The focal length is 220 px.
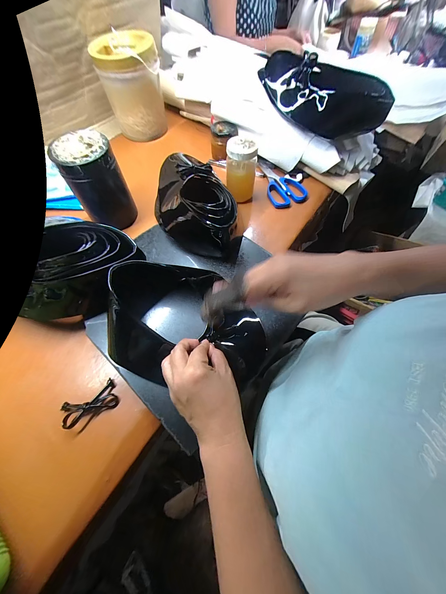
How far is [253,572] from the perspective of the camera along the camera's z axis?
0.638ft

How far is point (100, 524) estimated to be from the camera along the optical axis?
312 millimetres

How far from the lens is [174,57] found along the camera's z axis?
64.2 cm

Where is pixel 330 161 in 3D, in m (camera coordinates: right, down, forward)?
(0.240, -0.303, 0.501)

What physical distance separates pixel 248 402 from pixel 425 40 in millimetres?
1815

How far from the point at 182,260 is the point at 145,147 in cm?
40.6

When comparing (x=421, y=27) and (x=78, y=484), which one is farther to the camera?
(x=421, y=27)

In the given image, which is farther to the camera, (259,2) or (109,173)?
(259,2)

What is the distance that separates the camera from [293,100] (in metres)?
0.463

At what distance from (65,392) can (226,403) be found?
246 mm

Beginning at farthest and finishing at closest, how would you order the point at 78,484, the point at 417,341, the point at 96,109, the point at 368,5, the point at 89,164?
the point at 368,5
the point at 96,109
the point at 89,164
the point at 78,484
the point at 417,341

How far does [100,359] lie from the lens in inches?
13.66

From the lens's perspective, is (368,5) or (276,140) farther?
(368,5)

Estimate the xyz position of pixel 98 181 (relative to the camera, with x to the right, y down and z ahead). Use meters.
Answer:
(-0.213, -0.199, 0.384)

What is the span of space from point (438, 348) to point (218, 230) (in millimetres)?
280

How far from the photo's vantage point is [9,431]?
0.301 metres

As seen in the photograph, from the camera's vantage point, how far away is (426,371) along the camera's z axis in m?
0.172

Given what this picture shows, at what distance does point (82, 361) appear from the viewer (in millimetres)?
347

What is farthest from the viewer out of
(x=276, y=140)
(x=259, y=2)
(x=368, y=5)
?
(x=368, y=5)

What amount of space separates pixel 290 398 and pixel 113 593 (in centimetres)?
86.7

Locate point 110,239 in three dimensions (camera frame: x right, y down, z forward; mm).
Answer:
(-164, -84, 329)

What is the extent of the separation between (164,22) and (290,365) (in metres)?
0.942

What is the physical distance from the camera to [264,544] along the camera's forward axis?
0.675 ft
